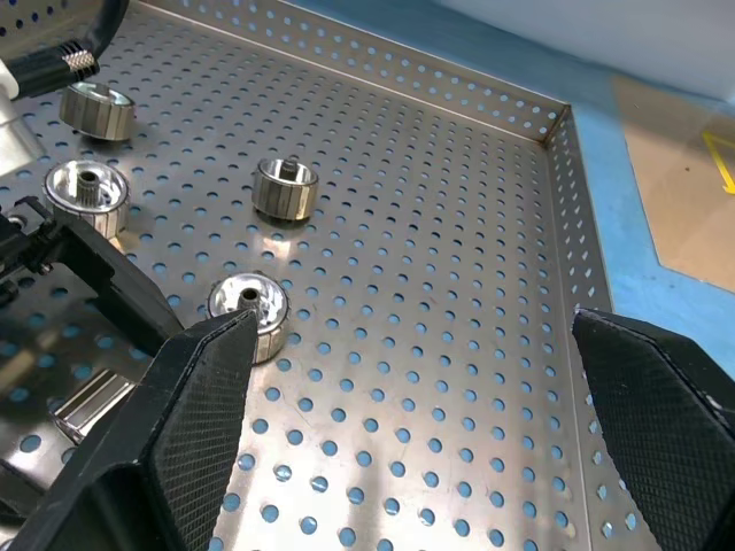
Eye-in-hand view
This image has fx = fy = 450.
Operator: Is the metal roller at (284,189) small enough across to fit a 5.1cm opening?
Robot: yes
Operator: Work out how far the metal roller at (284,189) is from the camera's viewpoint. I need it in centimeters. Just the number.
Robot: 24.3
